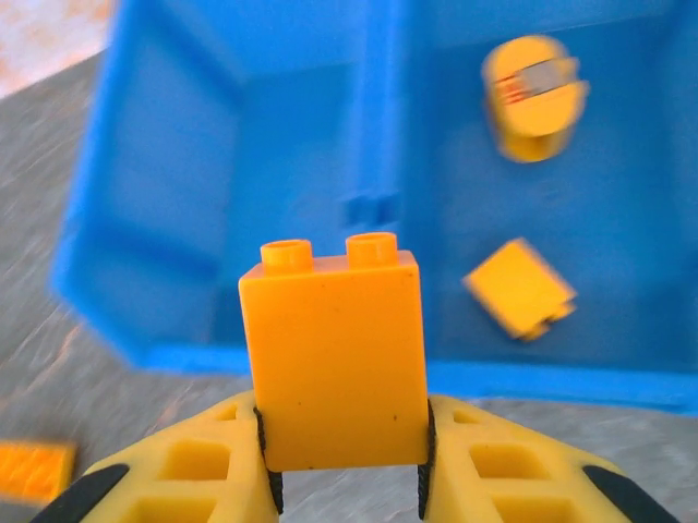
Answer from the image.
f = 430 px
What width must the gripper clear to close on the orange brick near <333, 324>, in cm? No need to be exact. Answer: Around 3 cm across.
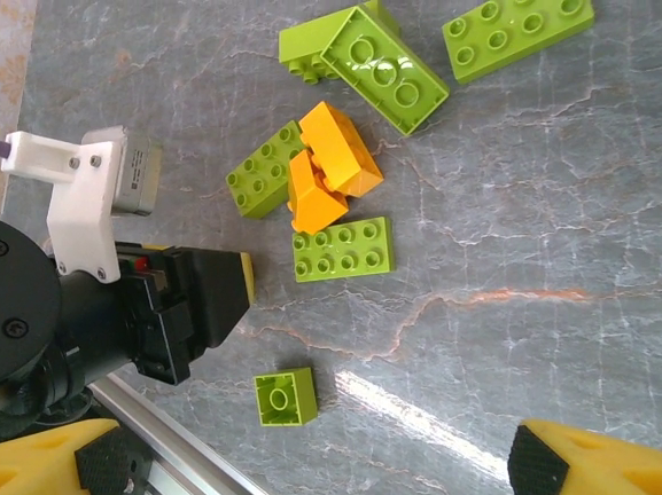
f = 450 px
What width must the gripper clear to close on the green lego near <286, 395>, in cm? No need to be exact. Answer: Around 4 cm across.
